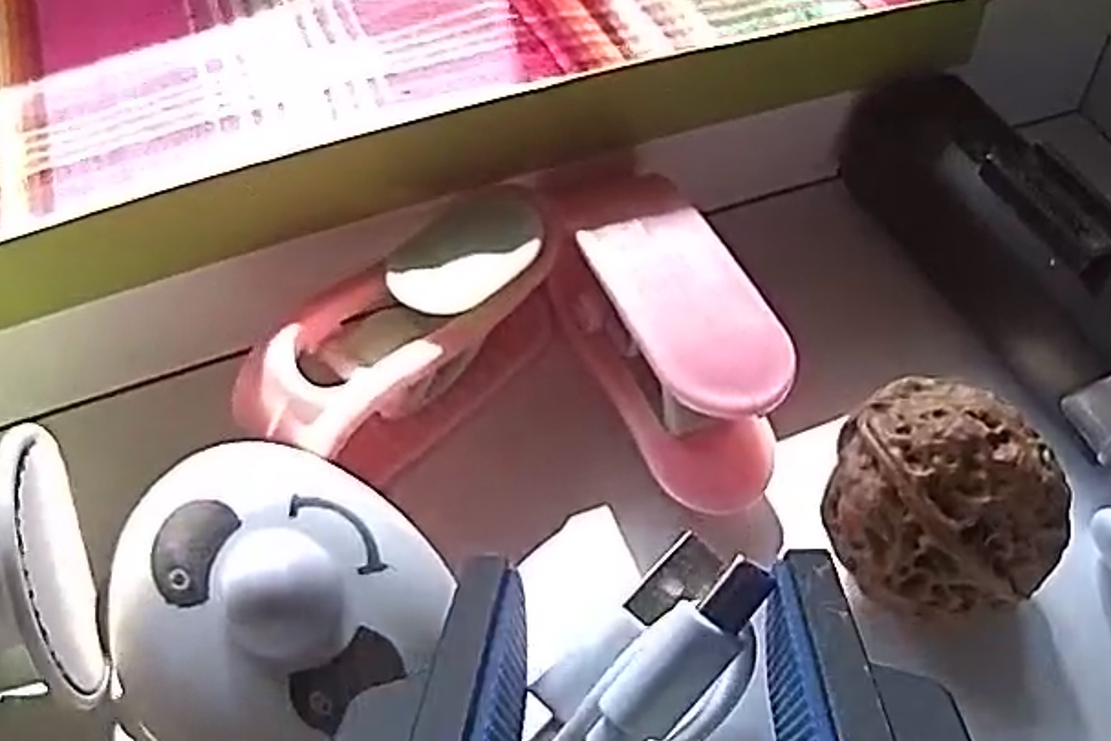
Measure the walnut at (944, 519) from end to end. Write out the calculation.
True size ≈ 2.7 cm
Opposite edges: (918, 609), (983, 390)
Apparent size = √((983 − 918)² + (609 − 390)²) = 228 px
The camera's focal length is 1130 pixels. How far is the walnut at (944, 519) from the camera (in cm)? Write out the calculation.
Distance = focal length × true size / apparent size = 1130 × 2.7 / 228 = 13.4 cm
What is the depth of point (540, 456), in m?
0.151
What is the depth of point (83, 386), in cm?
14.6
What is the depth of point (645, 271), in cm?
14.4
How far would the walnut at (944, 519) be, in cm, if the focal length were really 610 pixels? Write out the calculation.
Distance = focal length × true size / apparent size = 610 × 2.7 / 228 = 7.2 cm
